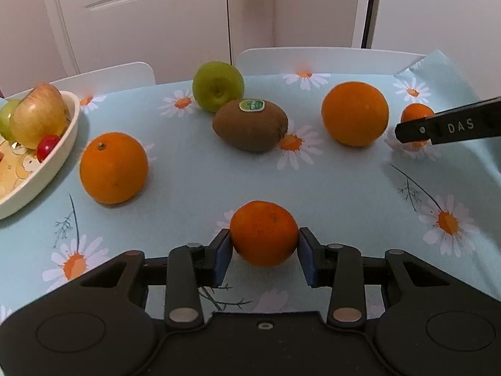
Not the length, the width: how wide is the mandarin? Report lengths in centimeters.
It's about 3.4 centimetres across.
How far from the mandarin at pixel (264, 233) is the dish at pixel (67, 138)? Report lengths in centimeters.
About 20.7 centimetres.
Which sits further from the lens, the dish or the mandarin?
The dish lies farther out.
